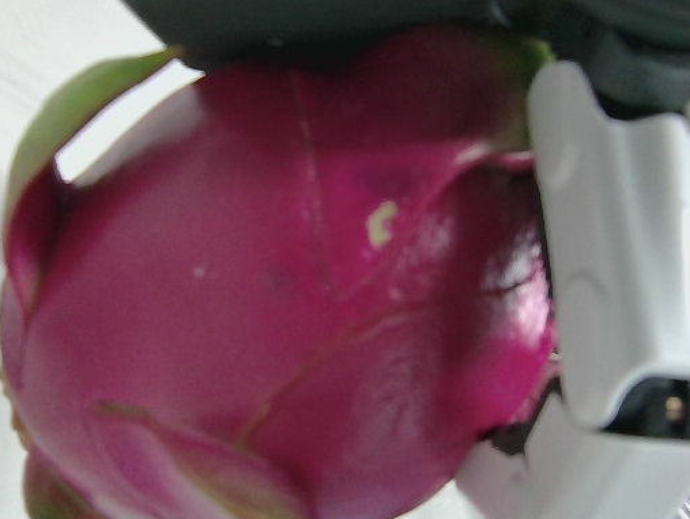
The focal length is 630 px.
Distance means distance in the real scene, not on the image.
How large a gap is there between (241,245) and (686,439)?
61 millimetres

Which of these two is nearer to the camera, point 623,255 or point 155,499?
point 623,255

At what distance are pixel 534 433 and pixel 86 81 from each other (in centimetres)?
9.0

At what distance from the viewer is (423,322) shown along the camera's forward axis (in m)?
0.090

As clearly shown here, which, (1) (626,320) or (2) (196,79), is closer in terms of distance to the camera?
(1) (626,320)

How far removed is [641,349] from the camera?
68 millimetres

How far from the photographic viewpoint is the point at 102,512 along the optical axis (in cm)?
12.2

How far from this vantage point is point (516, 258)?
0.312 ft

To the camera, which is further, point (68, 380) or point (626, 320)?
point (68, 380)

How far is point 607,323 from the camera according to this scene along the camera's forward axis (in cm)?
7.1

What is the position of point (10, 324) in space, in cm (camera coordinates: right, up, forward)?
(-5.6, -1.1, 10.7)

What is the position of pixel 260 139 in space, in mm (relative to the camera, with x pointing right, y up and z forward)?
(-12, 17, 89)

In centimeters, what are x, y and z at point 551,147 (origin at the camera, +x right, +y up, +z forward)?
(2.7, 1.4, 8.0)

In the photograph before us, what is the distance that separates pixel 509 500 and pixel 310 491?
0.031 m

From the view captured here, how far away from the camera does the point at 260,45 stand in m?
0.095

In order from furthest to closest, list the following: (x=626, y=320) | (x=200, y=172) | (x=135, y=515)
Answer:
(x=135, y=515) > (x=200, y=172) > (x=626, y=320)

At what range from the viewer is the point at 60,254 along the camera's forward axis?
99 millimetres

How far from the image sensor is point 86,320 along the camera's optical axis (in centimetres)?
9.5

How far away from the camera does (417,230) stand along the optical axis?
0.087m

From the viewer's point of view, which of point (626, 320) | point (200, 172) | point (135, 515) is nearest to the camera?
point (626, 320)

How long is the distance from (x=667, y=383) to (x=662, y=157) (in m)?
0.026

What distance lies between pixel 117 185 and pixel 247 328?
0.100 feet

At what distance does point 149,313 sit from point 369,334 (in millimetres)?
32
